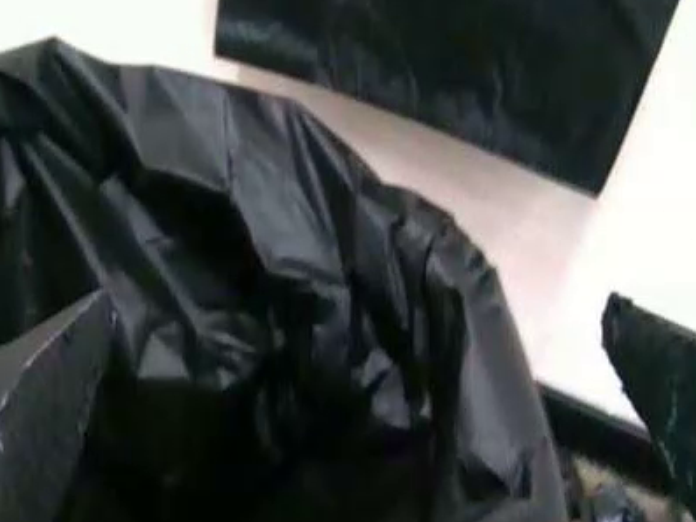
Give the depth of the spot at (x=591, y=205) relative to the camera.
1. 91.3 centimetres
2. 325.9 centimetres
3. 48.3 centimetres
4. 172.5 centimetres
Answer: 3
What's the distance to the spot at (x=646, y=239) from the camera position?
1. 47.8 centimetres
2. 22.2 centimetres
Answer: 1
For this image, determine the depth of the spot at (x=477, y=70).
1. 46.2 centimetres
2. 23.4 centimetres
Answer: 1
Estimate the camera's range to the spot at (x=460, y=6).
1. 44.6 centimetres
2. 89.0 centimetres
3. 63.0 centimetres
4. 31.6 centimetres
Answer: 1
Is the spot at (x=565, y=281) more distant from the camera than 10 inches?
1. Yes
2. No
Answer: 1
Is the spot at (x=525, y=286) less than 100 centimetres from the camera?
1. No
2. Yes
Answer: 2
